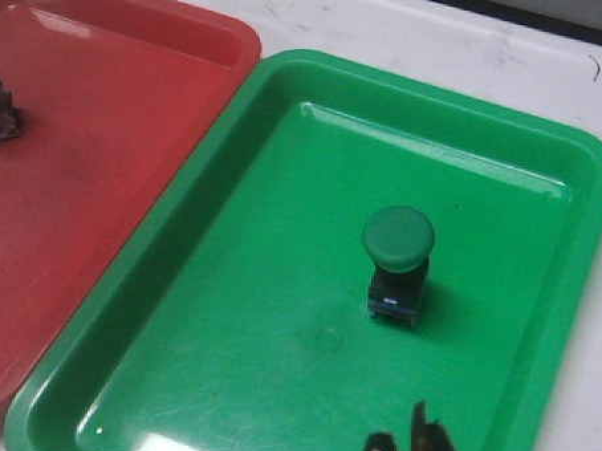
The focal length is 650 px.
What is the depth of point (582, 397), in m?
0.376
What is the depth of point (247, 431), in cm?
36.2
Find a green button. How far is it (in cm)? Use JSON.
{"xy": [398, 235], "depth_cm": 33.6}
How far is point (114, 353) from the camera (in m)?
0.379
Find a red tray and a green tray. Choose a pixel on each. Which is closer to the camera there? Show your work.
Red tray: at (118, 82), depth ~ 48.8 cm
Green tray: at (210, 394), depth ~ 37.3 cm
Comparison: 37.3 < 48.8
Answer: green tray
